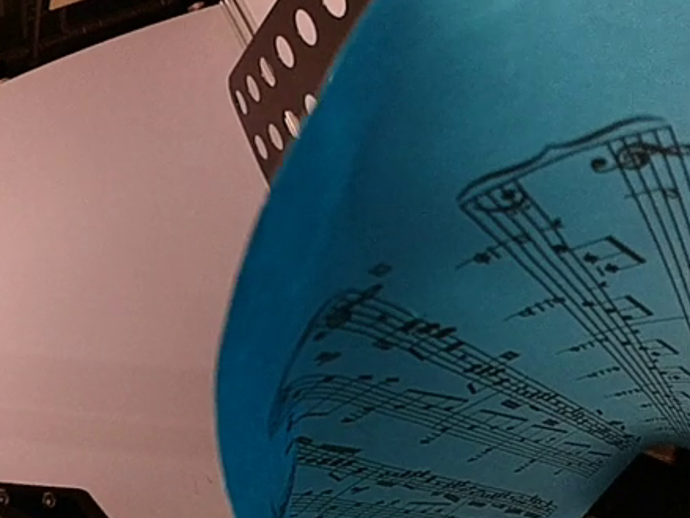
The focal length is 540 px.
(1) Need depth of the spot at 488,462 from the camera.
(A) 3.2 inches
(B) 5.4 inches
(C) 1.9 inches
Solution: (B) 5.4 inches
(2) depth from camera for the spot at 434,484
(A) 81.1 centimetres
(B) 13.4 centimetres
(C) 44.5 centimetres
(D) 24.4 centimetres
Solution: (B) 13.4 centimetres
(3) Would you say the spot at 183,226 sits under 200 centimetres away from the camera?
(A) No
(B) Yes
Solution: (B) Yes
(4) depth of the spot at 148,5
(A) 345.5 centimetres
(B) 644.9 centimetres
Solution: (A) 345.5 centimetres
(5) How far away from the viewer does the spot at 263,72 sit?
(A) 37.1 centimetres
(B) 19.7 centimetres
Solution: (A) 37.1 centimetres
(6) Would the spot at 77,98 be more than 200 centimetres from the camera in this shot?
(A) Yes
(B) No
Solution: (B) No
